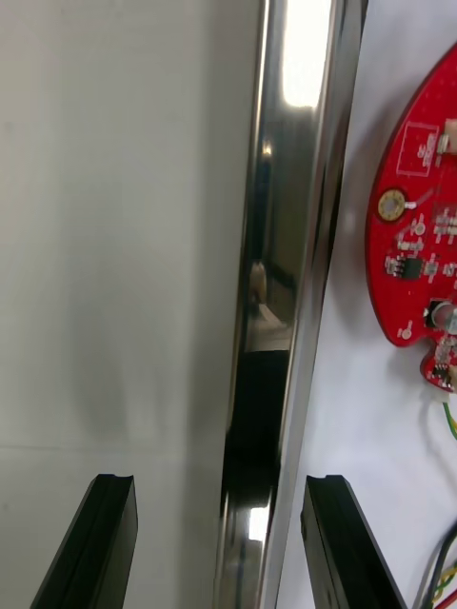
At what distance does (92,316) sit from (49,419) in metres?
0.04

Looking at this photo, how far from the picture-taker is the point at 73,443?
0.12 meters

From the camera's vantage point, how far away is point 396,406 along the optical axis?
0.11 meters

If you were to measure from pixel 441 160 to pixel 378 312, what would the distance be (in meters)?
0.03

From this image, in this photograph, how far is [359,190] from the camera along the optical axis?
90 mm

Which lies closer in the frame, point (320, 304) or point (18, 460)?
point (320, 304)

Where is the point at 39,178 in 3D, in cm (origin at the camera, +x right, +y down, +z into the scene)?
(-4.4, -3.1, 9.1)

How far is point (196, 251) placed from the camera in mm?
97

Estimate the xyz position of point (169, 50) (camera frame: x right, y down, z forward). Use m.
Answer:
(-0.011, -0.056, 0.083)

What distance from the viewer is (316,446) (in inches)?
4.47

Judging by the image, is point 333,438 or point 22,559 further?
point 22,559

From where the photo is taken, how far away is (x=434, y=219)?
80 mm

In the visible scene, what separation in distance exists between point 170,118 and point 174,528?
0.418 feet

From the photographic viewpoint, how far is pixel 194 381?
10.9 centimetres

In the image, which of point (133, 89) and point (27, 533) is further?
point (27, 533)

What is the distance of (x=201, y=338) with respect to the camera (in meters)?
0.10

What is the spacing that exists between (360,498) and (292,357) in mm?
76

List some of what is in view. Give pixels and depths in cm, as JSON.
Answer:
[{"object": "circuit board", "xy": [423, 239], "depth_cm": 8.2}]
